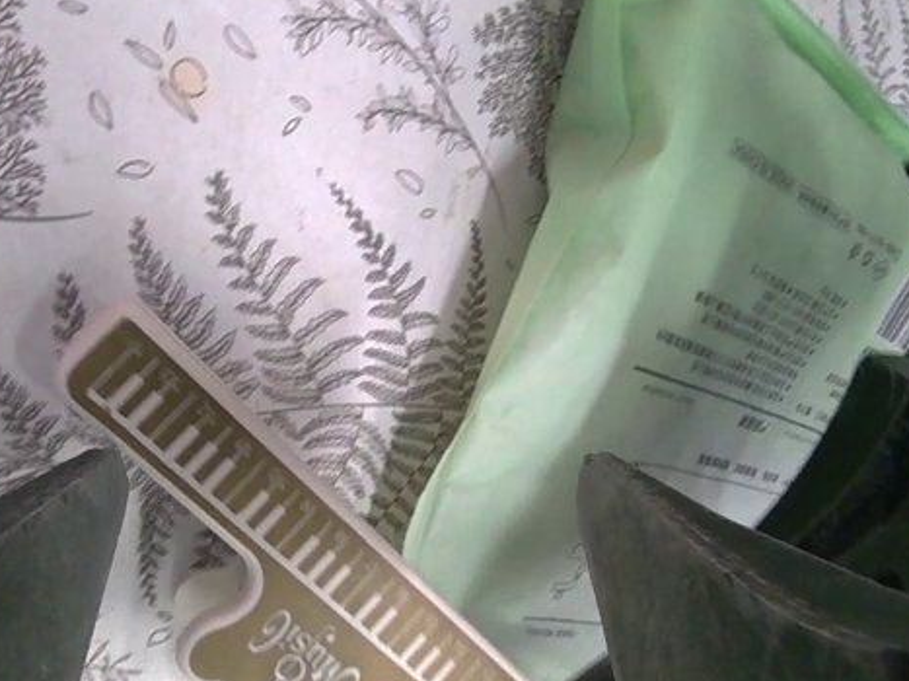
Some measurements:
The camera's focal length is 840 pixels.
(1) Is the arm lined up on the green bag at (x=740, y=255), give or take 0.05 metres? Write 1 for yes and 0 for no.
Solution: 0
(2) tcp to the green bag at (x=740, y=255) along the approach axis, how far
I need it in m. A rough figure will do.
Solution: 0.08 metres.
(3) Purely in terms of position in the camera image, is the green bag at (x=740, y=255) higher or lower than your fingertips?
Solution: Higher.
